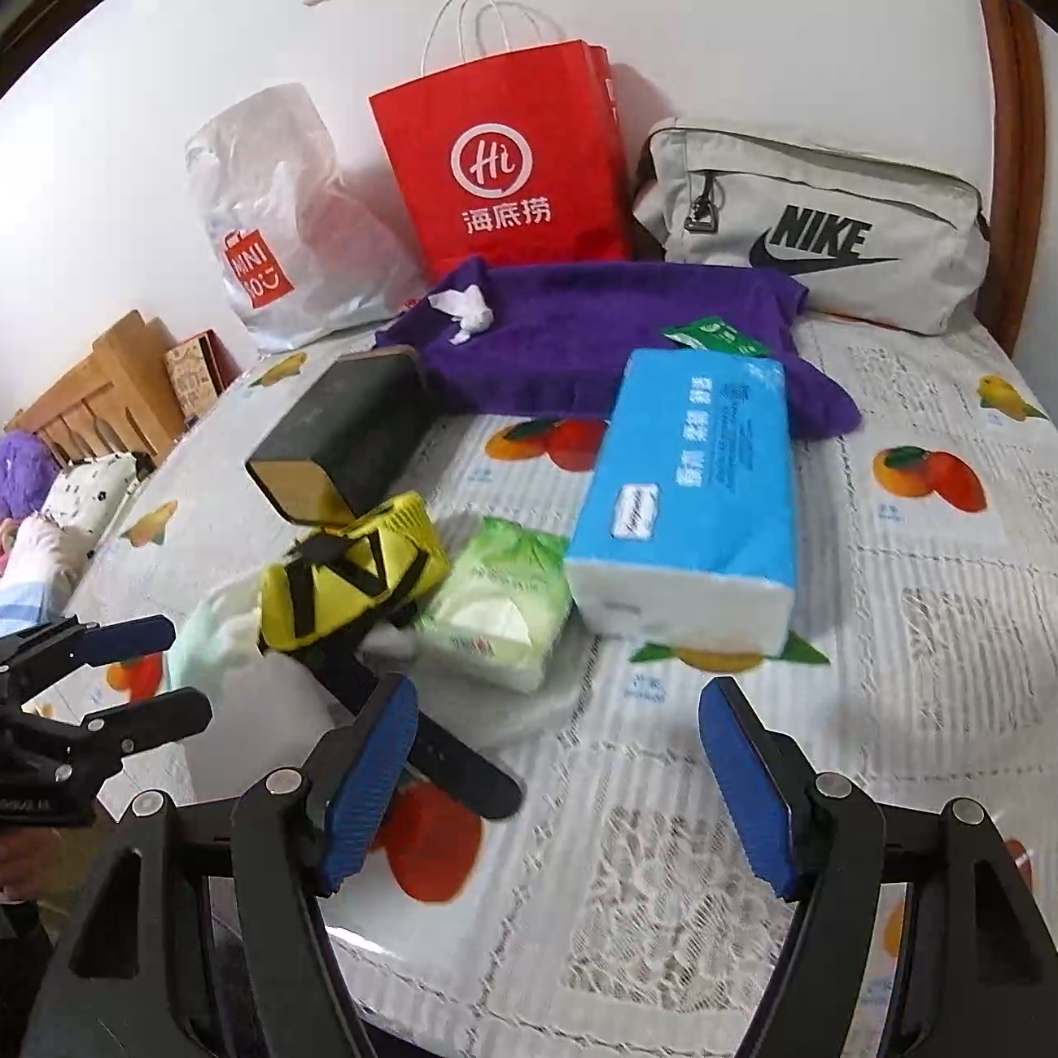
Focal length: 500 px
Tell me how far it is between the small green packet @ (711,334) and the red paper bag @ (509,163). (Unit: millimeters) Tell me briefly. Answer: That's roughly 278 mm.
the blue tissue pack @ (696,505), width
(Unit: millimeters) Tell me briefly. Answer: That'd be about 87 mm.
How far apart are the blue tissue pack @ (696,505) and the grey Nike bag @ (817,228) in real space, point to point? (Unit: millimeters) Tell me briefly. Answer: ~352 mm
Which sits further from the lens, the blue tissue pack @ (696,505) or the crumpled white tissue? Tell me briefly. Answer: That would be the crumpled white tissue.
